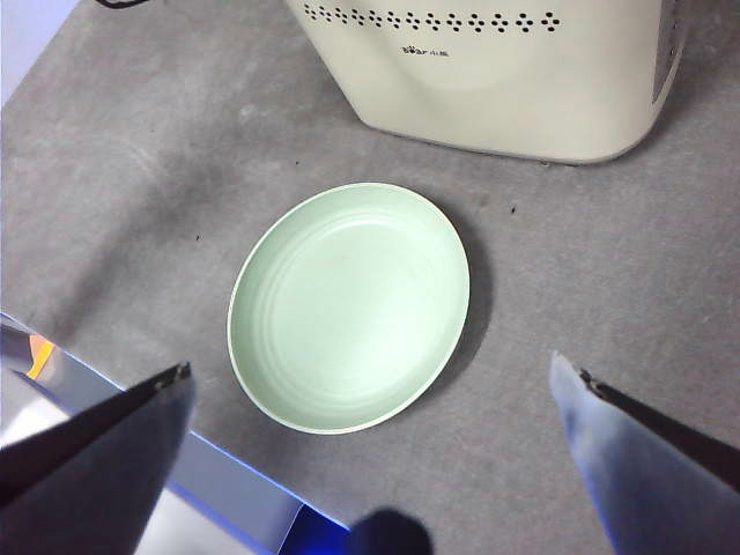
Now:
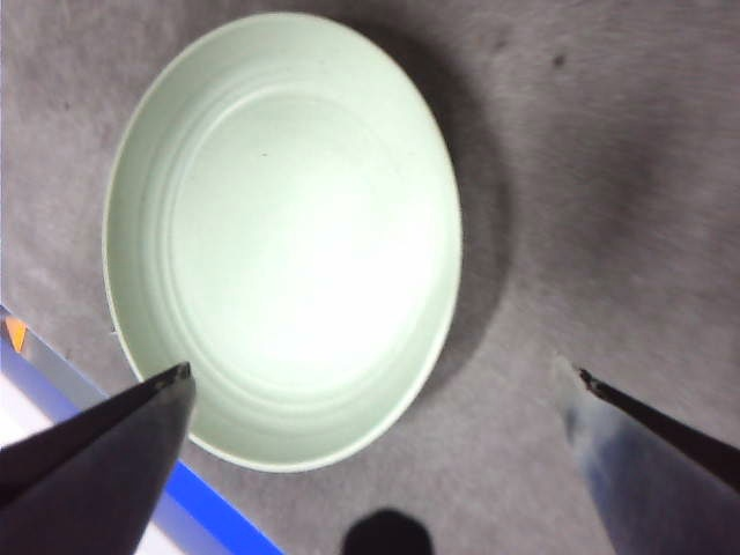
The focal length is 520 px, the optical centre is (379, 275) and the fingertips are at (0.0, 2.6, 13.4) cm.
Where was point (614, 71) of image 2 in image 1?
[540, 213]
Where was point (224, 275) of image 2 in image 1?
[309, 327]
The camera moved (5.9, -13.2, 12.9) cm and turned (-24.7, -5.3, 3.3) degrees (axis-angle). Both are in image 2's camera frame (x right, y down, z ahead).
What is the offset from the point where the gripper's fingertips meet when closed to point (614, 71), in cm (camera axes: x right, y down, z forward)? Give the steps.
Same point in image 1: (540, 213)
Lens distortion: small
With the camera's turn undone = (540, 213) rotated by (24.7, 5.3, -3.3) degrees = (616, -65)
Parallax in y = -65 - 71 = -136 px
Pixels from centre = -65 - 275 = -340 px
Depth = (focal length * move down - pixels from centre * move ahead) / parallax = (520 * (-13.2) - (-340) * 12.9) / (-136) = (-6864 - (-4386)) / (-136) = -2478 / (-136) = 18.2 cm
Right of the camera = (x - centre x) * depth / focal length = (614 - 379) * 18.2 / 520 = 8.2 cm
Down from the camera = (y - centre y) * depth / focal length = (71 - 275) * 18.2 / 520 = -7.1 cm
Offset = (right, down, depth) - fingertips = (8.2, -7.1, 18.2) - (0.0, 2.6, 13.4) = (8.2, -9.7, 4.8) cm
Between the fingers? no
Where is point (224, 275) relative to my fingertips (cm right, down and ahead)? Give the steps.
Same point in image 1: (309, 327)
Lens distortion: small
With the camera's turn undone = (309, 327) rotated by (24.7, 5.3, -3.3) degrees = (352, 99)
Parallax in y = 99 - 275 = -176 px
Pixels from centre = 99 - 275 = -176 px
Depth = (focal length * move down - pixels from centre * move ahead) / parallax = (520 * (-13.2) - (-176) * 12.9) / (-176) = (-6864 - (-2270.4)) / (-176) = -4593.6 / (-176) = 26.1 cm
Right of the camera = (x - centre x) * depth / focal length = (224 - 379) * 26.1 / 520 = -7.8 cm
Down from the camera = (y - centre y) * depth / focal length = (275 - 275) * 26.1 / 520 = 0.0 cm
Offset = (right, down, depth) - fingertips = (-7.8, 0.0, 26.1) - (0.0, 2.6, 13.4) = (-7.8, -2.6, 12.7) cm
Between the fingers? no
